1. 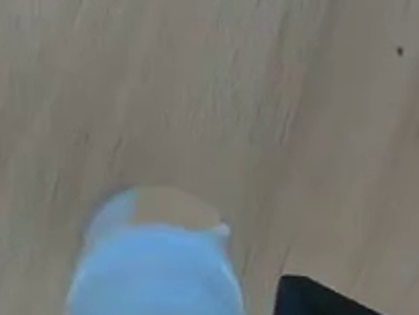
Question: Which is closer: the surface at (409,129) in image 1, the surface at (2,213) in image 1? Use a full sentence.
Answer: Comparing the surface at (409,129) in image 1 and the surface at (2,213) in image 1, the smaller distance from the camera belongs to the surface at (2,213) in image 1.

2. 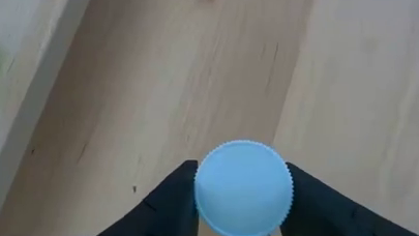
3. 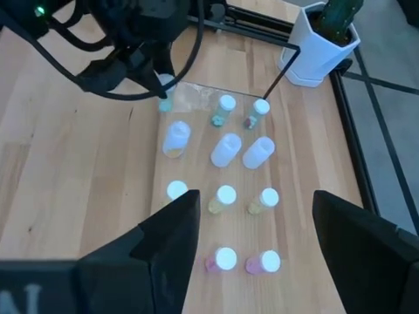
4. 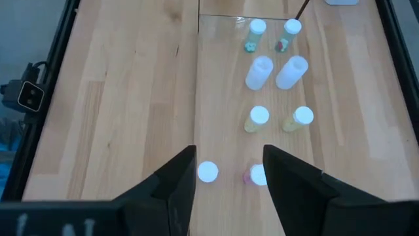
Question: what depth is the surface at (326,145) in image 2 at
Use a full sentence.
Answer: The estimated depth of the surface at (326,145) in image 2 from the camera is 14.9 centimeters.

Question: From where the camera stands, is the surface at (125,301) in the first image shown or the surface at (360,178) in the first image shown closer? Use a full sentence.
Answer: Between the surface at (125,301) in the first image shown and the surface at (360,178) in the first image shown, the one that comes first in depth is the surface at (125,301) in the first image shown.

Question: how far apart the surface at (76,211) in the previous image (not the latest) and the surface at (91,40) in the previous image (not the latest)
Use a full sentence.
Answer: A string stretched from the surface at (76,211) in the previous image (not the latest) to the surface at (91,40) in the previous image (not the latest) would measure 34.2 centimeters.

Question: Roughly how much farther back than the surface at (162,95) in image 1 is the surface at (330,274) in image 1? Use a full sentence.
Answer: How much farther the surface at (330,274) in image 1 is than the surface at (162,95) in image 1 from the camera: 5.9 centimeters.

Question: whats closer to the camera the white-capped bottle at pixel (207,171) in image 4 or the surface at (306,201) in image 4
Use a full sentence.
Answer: The nearer to the camera, of the white-capped bottle at pixel (207,171) in image 4 and the surface at (306,201) in image 4, is the surface at (306,201) in image 4.

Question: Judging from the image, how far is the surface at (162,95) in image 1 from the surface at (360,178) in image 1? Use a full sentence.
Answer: The distance separating the surface at (162,95) in image 1 and the surface at (360,178) in image 1 is roughly 8.1 centimeters.

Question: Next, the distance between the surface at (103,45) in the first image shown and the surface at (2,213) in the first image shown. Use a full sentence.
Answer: The Euclidean distance from the surface at (103,45) in the first image shown to the surface at (2,213) in the first image shown measures 4.8 centimeters.

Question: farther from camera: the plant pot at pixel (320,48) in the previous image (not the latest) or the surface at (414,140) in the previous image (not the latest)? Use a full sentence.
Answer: Of the plant pot at pixel (320,48) in the previous image (not the latest) and the surface at (414,140) in the previous image (not the latest), the camera is farther from the surface at (414,140) in the previous image (not the latest).

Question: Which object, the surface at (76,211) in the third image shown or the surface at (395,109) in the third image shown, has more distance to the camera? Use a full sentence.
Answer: Seen from the camera, of the surface at (76,211) in the third image shown and the surface at (395,109) in the third image shown the further one is the surface at (395,109) in the third image shown.

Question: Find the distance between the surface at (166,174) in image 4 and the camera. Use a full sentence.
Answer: Along the camera's viewing axis, the surface at (166,174) in image 4 is 7.1 centimeters out.

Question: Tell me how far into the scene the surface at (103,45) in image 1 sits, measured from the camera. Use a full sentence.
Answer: The camera sees the surface at (103,45) in image 1 at a depth of 15.3 centimeters.

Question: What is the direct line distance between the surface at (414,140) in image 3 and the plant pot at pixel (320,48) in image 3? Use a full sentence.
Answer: Taking depth into account, the surface at (414,140) in image 3 and the plant pot at pixel (320,48) in image 3 are 210.1 centimeters apart.

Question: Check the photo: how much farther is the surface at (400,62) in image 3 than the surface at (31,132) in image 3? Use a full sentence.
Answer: The distance from the camera to the surface at (400,62) in image 3 exceeds that to the surface at (31,132) in image 3 by 215.8 centimeters.

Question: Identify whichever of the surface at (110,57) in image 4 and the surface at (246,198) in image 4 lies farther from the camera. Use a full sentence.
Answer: Of the surface at (110,57) in image 4 and the surface at (246,198) in image 4, the one farther from the camera is the surface at (110,57) in image 4.

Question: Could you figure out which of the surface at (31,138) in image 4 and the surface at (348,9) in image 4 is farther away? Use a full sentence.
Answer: Comparing how far the surface at (31,138) in image 4 and the surface at (348,9) in image 4 are from the camera, the farther is the surface at (348,9) in image 4.

